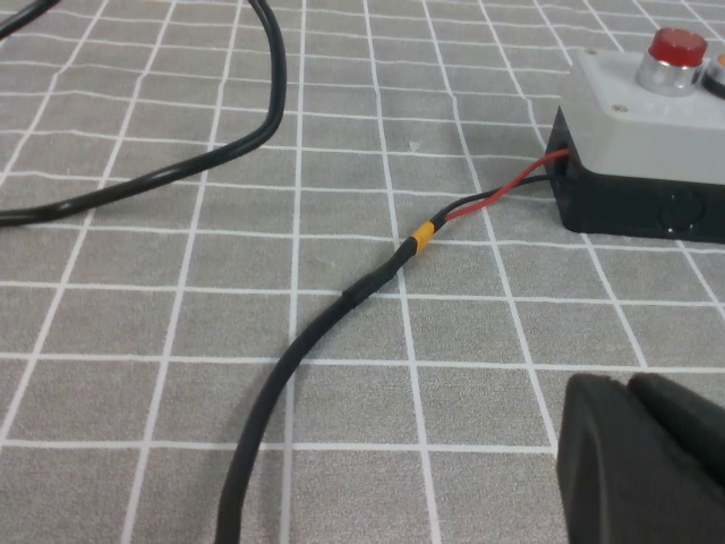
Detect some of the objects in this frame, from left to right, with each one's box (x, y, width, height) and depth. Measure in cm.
- black cable: [0, 0, 287, 227], 31.1 cm
- black cable: [214, 189, 284, 355], 23.3 cm

